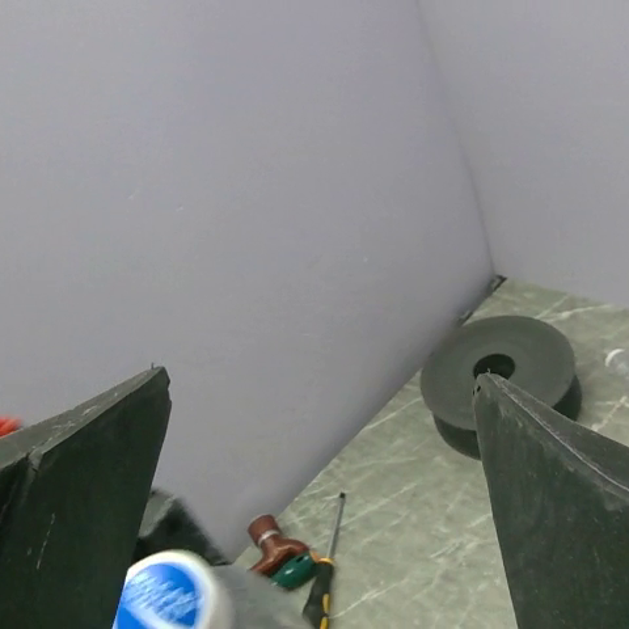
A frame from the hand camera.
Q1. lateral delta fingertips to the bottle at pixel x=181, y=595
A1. left: 0.037 meters

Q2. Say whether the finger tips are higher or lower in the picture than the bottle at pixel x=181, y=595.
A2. higher

